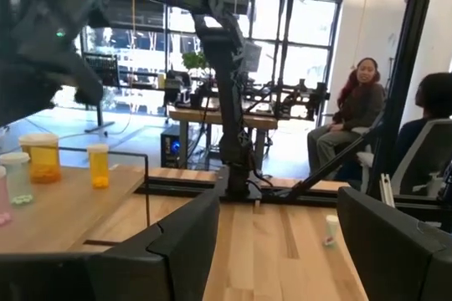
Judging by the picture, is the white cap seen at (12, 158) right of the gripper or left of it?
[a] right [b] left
b
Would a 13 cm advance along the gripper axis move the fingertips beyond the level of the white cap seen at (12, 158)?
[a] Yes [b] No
b
